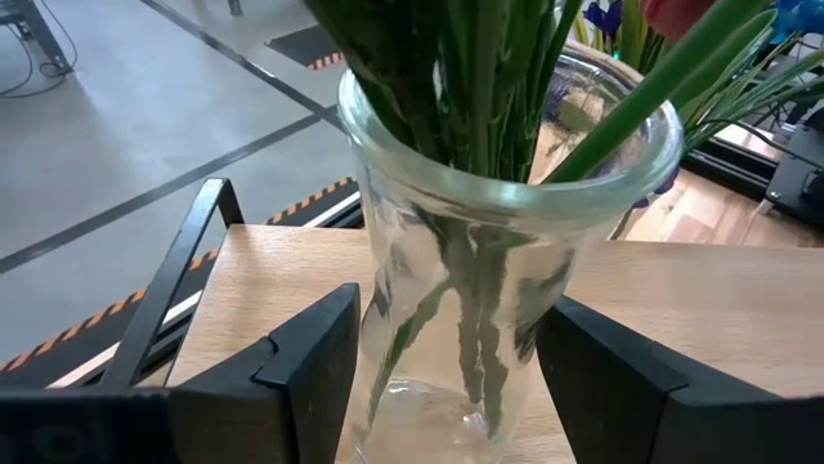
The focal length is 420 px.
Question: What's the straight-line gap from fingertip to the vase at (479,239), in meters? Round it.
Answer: approx 0.05 m

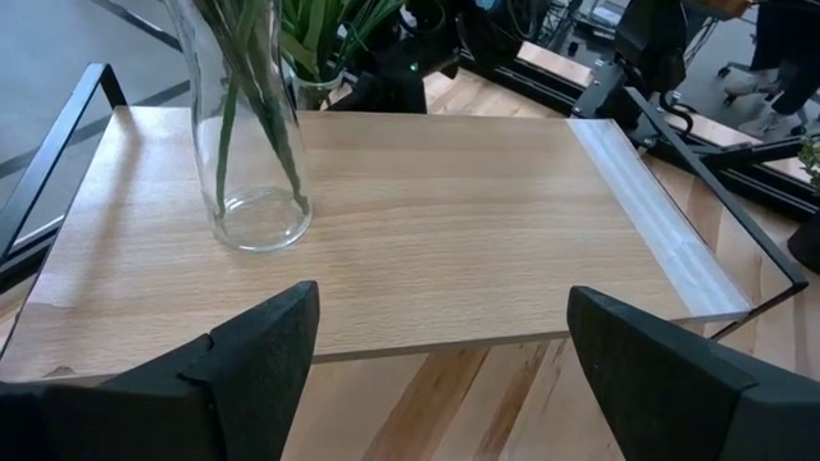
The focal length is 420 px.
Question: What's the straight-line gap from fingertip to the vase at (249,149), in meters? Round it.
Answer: approx 0.14 m

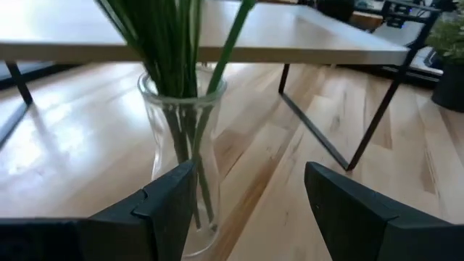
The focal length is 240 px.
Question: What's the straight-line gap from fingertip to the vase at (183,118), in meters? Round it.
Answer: approx 0.05 m

